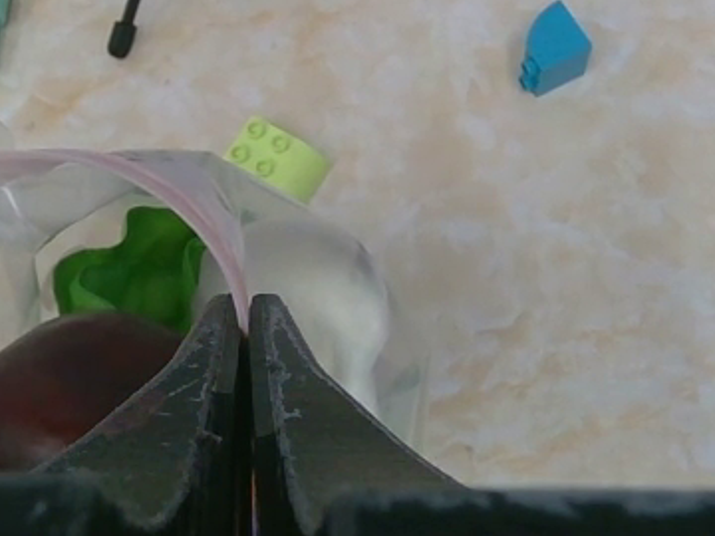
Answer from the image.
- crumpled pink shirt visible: No.
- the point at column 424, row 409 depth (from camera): 42 cm.
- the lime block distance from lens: 45 cm.
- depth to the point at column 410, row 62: 48 cm.
